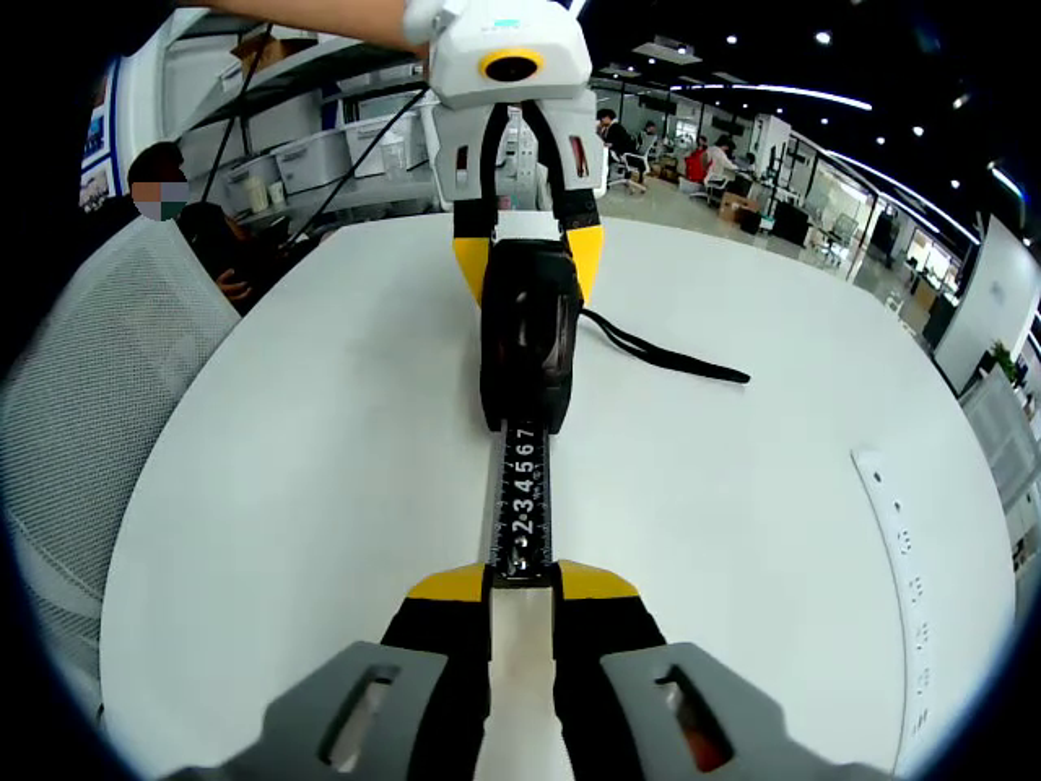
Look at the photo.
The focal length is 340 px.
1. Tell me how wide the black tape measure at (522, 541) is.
2.1 cm
